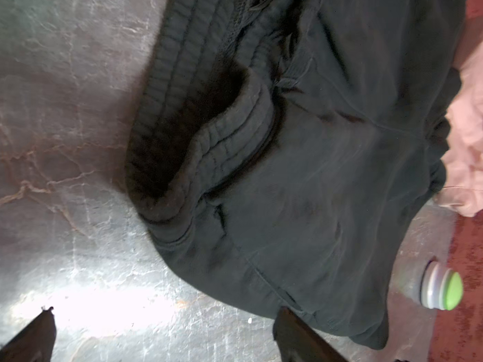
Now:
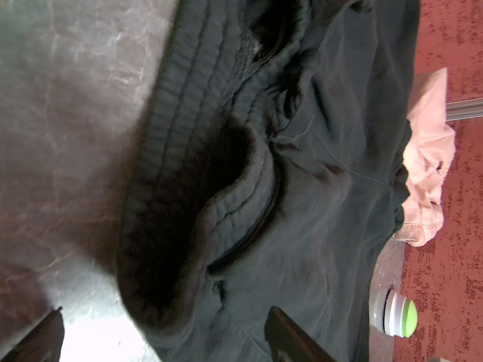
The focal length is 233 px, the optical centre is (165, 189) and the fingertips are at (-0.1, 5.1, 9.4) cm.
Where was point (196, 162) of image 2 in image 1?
[198, 102]
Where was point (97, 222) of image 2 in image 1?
[113, 148]
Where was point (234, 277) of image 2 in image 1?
[230, 200]
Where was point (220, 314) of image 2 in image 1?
[223, 240]
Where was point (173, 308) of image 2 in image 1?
[165, 196]
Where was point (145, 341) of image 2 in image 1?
[154, 248]
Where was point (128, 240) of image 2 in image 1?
[134, 154]
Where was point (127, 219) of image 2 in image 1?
[133, 138]
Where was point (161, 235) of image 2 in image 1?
[165, 159]
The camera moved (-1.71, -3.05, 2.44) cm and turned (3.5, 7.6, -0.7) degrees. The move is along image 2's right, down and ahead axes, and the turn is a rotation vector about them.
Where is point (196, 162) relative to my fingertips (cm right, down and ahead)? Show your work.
Match in image 1: (198, 102)
Lens distortion: small, but non-square pixels can throw off triangulation
Depth ≈ 13.9 cm
Right of the camera = (x - centre x) · depth / focal length = (196 - 165) · 13.9 / 233 = 1.8 cm
Down from the camera = (y - centre y) · depth / focal length = (162 - 189) · 13.9 / 233 = -1.6 cm
Offset = (right, down, depth) - fingertips = (1.8, -1.6, 13.9) - (-0.1, 5.1, 9.4) = (1.9, -6.7, 4.5) cm
If I closed now, would that point be between the fingertips? no
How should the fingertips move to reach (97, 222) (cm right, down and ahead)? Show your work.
Match in image 1: (113, 148)
Lens distortion: small, but non-square pixels can throw off triangulation
Depth ≈ 11.5 cm
Right of the camera = (x - centre x) · depth / focal length = (97 - 165) · 11.5 / 233 = -3.4 cm
Down from the camera = (y - centre y) · depth / focal length = (222 - 189) · 11.5 / 233 = 1.6 cm
Offset = (right, down, depth) - fingertips = (-3.4, 1.6, 11.5) - (-0.1, 5.1, 9.4) = (-3.3, -3.5, 2.1) cm
If I closed now, would that point be between the fingertips? no
